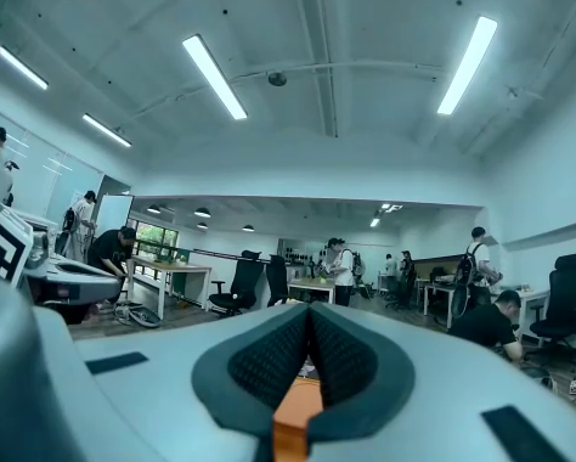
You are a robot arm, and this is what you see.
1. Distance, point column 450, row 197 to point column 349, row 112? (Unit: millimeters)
2184 mm.
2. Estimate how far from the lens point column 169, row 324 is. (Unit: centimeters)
222.1 cm.
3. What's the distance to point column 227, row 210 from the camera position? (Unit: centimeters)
616.0 cm.
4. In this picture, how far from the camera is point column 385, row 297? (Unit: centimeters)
517.3 cm.
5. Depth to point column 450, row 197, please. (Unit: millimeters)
2277 mm.
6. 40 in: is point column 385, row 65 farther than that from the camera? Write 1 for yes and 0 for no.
1
